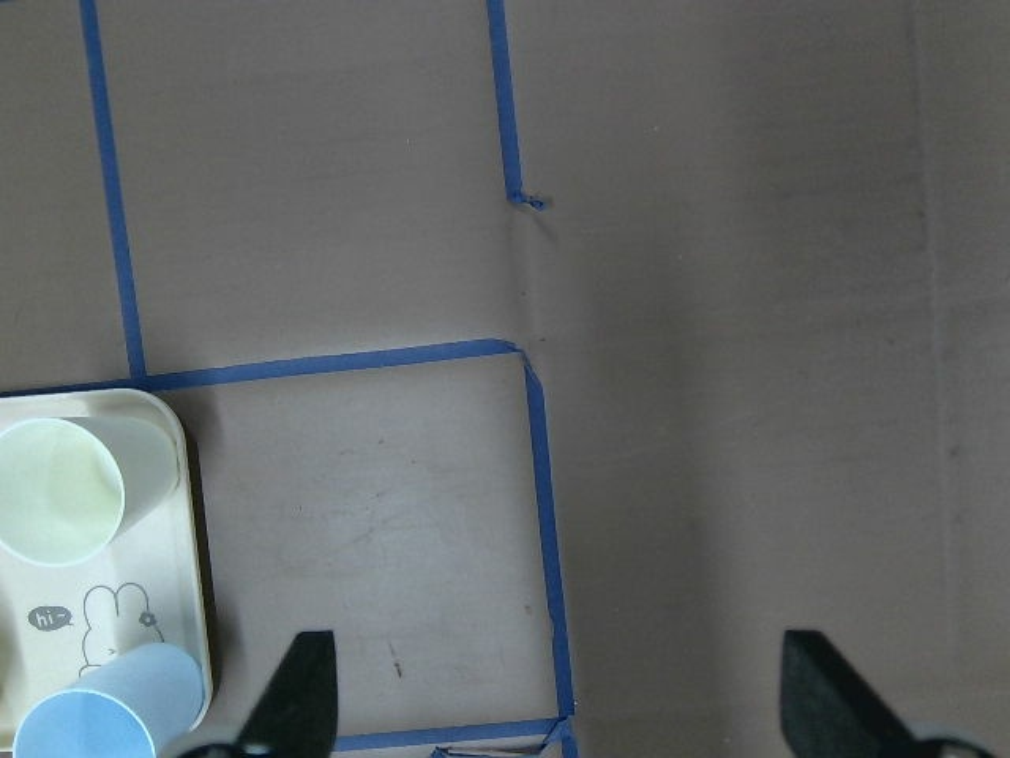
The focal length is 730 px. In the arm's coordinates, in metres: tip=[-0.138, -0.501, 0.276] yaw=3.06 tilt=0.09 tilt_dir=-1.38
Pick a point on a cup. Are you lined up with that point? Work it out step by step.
Cup: at (79, 477)
Going straight down, the gripper lands at: (545, 462)
Error right in the image ≈ -0.291 m
Error up in the image ≈ -0.005 m
Image right, in the arm's axes = (cos(yaw), sin(yaw)) = (cos(3.06), sin(3.06)) = (-0.997, 0.082)
Image up, in the arm's axes = (-sin(yaw), cos(yaw)) = (-0.082, -0.997)
Move = error right · image right + error up · image up = -0.291 · (-0.997, 0.082) + (-0.005) · (-0.082, -0.997) = (0.291, -0.019) m
Target = tip + move = (-0.138, -0.501) + (0.291, -0.019) = (0.153, -0.520) m
Distance to move = √(0.291² + (-0.019)²) = 0.292 m
Lined up (within 0.02 m)? 0.292 ≥ 0.02, so no
